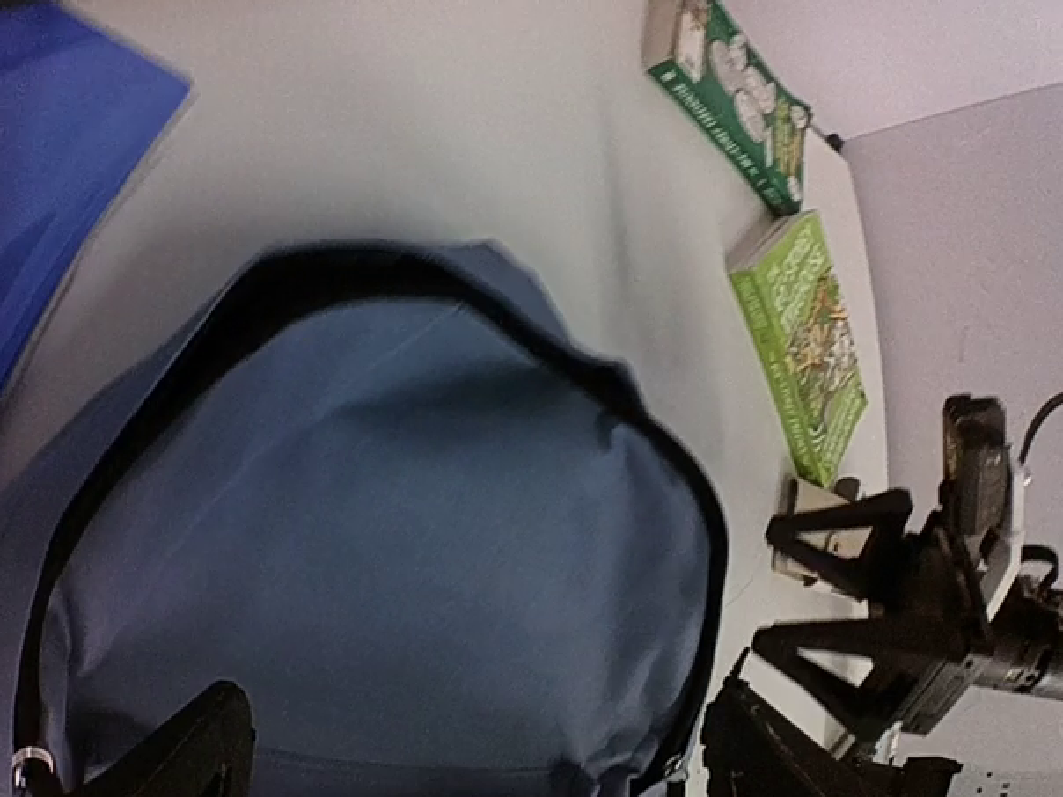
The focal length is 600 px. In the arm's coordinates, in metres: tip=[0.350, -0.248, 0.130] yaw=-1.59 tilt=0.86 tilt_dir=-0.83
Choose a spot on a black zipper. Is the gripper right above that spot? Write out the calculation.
Black zipper: at (291, 285)
Going straight down, the gripper lands at: (265, 601)
Offset right in the picture ≈ 0.000 m
Offset up in the picture ≈ 0.099 m
Picture right, in the arm's axes = (cos(yaw), sin(yaw)) = (cos(-1.59), sin(-1.59)) = (-0.019, -1.000)
Picture up, in the arm's axes = (-sin(yaw), cos(yaw)) = (1.000, -0.019)
Move = offset right · picture right + offset up · picture up = 0.000 · (-0.019, -1.000) + 0.099 · (1.000, -0.019) = (0.099, -0.002) m
New position = tip + move = (0.350, -0.248) + (0.099, -0.002) = (0.449, -0.250) m
Length of the move = √(0.099² + (-0.002)²) = 0.099 m
Lined up (within 0.02 m)? 0.099 ≥ 0.02, so no
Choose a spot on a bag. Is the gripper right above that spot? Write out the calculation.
Bag: at (368, 502)
Going straight down, the gripper lands at: (265, 601)
Offset right in the picture ≈ 0.036 m
Offset up in the picture ≈ 0.033 m
Picture right, in the arm's axes = (cos(yaw), sin(yaw)) = (cos(-1.59), sin(-1.59)) = (-0.019, -1.000)
Picture up, in the arm's axes = (-sin(yaw), cos(yaw)) = (1.000, -0.019)
Move = offset right · picture right + offset up · picture up = 0.036 · (-0.019, -1.000) + 0.033 · (1.000, -0.019) = (0.032, -0.037) m
New position = tip + move = (0.350, -0.248) + (0.032, -0.037) = (0.382, -0.285) m
Length of the move = √(0.032² + (-0.037)²) = 0.049 m
Lined up (within 0.02 m)? 0.049 ≥ 0.02, so no
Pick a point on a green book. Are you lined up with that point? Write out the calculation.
Green book: at (784, 277)
Going straight down, the gripper lands at: (265, 601)
Offset right in the picture ≈ 0.361 m
Offset up in the picture ≈ 0.184 m
Picture right, in the arm's axes = (cos(yaw), sin(yaw)) = (cos(-1.59), sin(-1.59)) = (-0.019, -1.000)
Picture up, in the arm's axes = (-sin(yaw), cos(yaw)) = (1.000, -0.019)
Move = offset right · picture right + offset up · picture up = 0.361 · (-0.019, -1.000) + 0.184 · (1.000, -0.019) = (0.177, -0.364) m
New position = tip + move = (0.350, -0.248) + (0.177, -0.364) = (0.527, -0.612) m
Length of the move = √(0.177² + (-0.364)²) = 0.405 m
Lined up (within 0.02 m)? 0.405 ≥ 0.02, so no
